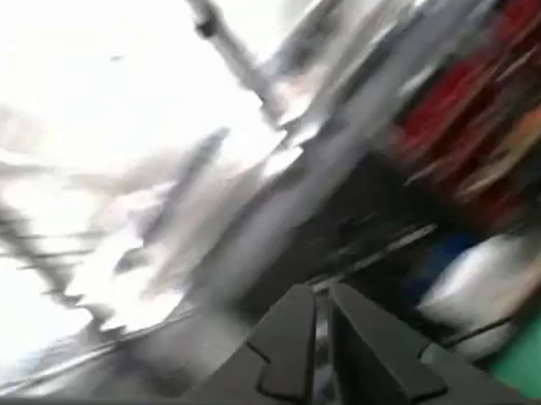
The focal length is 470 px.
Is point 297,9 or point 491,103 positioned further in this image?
point 297,9

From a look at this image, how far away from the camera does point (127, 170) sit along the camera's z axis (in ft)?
13.358

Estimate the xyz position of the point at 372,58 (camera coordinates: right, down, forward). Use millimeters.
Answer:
(940, -1318, 4353)

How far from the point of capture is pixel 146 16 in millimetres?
3538

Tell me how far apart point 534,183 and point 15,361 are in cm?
402.4

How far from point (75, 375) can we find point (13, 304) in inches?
28.50

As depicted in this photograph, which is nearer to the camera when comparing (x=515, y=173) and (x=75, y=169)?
(x=515, y=173)

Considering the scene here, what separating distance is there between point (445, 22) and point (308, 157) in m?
1.683

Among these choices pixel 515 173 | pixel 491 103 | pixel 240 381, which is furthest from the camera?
pixel 491 103

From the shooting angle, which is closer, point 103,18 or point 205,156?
point 103,18

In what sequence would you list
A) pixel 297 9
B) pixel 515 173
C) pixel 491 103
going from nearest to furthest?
pixel 515 173, pixel 491 103, pixel 297 9

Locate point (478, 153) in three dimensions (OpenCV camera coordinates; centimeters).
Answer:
(156.7, -36.8, 354.6)

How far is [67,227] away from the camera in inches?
157.66

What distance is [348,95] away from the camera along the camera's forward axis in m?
4.334

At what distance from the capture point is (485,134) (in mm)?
3549

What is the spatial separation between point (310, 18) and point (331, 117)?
0.875 meters

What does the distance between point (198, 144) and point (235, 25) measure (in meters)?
1.084

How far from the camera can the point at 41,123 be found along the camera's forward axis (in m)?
3.495

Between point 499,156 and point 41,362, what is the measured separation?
149.80 inches

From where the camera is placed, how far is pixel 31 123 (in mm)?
3449

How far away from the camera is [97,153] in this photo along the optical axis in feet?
12.644

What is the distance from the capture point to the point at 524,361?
63.0 centimetres

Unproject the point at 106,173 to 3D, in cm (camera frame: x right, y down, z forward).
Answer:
(-138.8, -24.1, 397.6)
